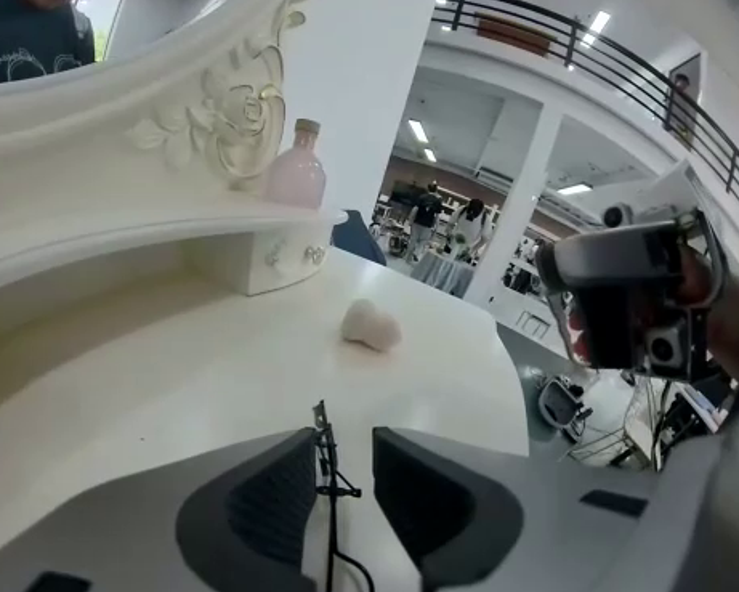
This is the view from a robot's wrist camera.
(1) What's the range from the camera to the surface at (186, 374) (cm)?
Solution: The camera is 13.2 cm from the surface at (186, 374).
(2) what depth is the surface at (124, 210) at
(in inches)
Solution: It's roughly 4.7 in from the lens.
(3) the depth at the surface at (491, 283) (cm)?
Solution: About 258.4 cm.
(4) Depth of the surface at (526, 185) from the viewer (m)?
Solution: Close to 2.172 m.
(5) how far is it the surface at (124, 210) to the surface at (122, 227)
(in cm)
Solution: 5.2 cm
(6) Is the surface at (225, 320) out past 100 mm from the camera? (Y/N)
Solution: Y.
